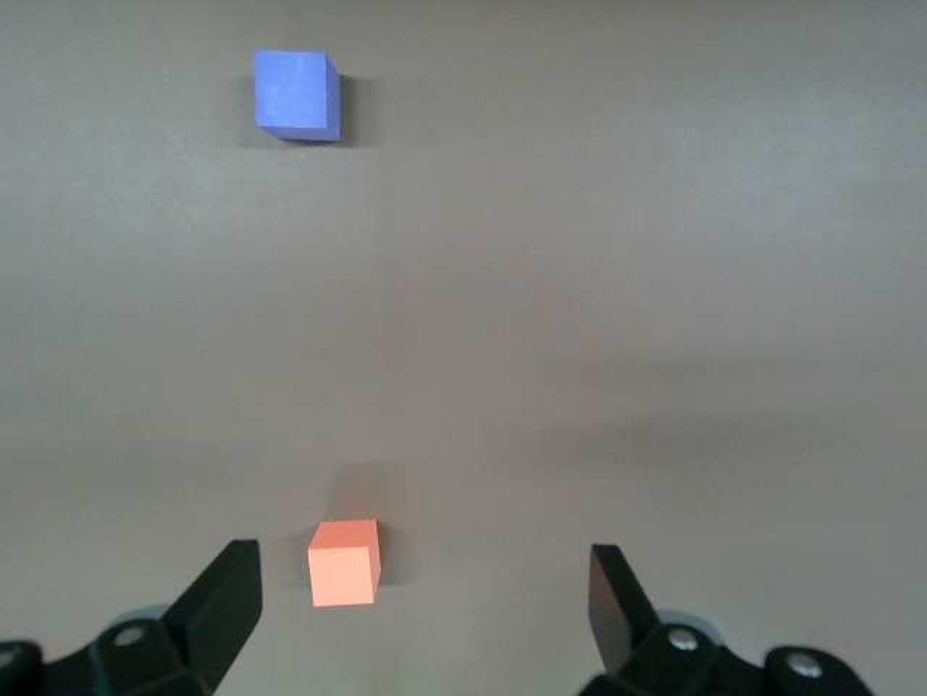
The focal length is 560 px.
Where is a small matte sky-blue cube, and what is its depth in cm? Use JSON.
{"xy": [297, 86], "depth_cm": 46.5}
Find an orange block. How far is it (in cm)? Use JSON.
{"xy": [345, 547], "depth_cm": 55.4}
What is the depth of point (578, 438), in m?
0.60
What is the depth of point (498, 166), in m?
0.54
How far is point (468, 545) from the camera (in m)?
0.62
